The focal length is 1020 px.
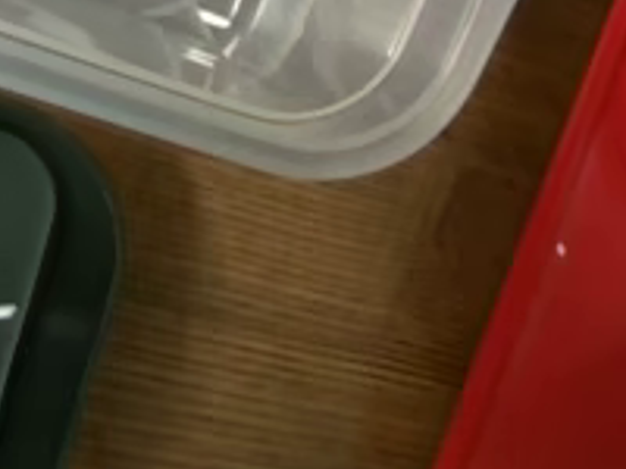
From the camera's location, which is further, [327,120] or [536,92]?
[536,92]

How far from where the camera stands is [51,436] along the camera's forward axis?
0.223 m

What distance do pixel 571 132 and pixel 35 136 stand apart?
0.375 feet

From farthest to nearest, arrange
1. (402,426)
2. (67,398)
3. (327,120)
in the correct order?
(402,426), (67,398), (327,120)

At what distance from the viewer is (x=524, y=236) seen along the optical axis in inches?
9.29

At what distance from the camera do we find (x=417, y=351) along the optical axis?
0.242 m

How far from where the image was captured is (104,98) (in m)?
0.116

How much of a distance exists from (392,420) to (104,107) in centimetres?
14.6

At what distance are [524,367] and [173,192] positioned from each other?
93 millimetres

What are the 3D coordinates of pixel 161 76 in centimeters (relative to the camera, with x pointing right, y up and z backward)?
(-2.8, 3.1, -20.2)

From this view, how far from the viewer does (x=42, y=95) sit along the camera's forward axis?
0.377ft

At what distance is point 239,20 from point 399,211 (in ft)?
0.186

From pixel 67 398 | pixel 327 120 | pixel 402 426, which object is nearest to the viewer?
pixel 327 120

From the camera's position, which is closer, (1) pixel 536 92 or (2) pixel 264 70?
(2) pixel 264 70

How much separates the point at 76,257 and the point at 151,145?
0.088ft

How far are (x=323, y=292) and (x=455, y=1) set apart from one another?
7.4 centimetres

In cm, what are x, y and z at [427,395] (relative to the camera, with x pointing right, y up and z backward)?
(2.8, -3.8, -24.5)

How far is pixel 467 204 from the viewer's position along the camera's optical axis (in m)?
0.237

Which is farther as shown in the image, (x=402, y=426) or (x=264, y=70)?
(x=402, y=426)

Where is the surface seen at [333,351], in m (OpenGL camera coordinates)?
(0.006, -0.026, -0.237)

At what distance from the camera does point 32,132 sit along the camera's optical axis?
8.24 inches

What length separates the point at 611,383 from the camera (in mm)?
254

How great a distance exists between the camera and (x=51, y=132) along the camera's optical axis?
21.0cm
